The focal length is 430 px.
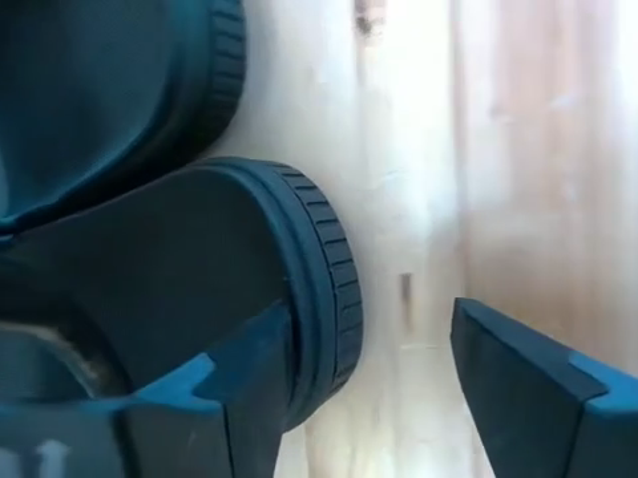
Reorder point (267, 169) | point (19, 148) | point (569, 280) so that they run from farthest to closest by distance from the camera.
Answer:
1. point (19, 148)
2. point (267, 169)
3. point (569, 280)

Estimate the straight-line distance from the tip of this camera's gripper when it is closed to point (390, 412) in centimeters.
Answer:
3.1

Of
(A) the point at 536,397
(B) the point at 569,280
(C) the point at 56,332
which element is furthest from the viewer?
(C) the point at 56,332

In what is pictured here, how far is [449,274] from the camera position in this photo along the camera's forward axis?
107 mm

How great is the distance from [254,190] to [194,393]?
61 millimetres

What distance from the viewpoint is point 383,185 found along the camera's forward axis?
11.5cm

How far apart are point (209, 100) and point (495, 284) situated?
0.096 metres

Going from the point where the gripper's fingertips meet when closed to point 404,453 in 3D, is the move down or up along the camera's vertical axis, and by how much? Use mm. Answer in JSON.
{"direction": "down", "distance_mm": 40}

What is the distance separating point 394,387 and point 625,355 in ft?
0.185

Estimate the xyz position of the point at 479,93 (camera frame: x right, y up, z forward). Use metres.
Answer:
(0.038, 0.034, 0.100)

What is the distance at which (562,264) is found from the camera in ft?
0.306

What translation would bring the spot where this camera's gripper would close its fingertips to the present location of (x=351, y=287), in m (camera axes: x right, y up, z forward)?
(-0.006, 0.007, 0.006)

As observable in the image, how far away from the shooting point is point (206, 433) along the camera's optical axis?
0.165ft

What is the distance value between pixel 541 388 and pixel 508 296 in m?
0.038

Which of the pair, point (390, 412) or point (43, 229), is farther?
point (43, 229)

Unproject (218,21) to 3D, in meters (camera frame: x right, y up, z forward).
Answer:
(-0.028, 0.062, 0.124)

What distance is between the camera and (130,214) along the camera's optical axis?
13.5 centimetres

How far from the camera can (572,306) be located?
9.3 centimetres

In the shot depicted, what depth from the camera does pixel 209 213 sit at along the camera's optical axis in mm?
119

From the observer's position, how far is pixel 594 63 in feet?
0.286

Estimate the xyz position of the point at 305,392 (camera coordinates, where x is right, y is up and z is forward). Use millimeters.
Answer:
(-3, -38, 106)

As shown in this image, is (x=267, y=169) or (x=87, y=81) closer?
(x=267, y=169)

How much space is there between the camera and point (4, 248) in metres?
0.166

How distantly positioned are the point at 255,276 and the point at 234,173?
0.092 feet

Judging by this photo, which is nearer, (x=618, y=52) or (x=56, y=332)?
(x=618, y=52)

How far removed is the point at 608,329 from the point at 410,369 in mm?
49

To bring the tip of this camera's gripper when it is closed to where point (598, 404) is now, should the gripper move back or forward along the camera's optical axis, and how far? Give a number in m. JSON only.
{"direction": "back", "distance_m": 0.054}
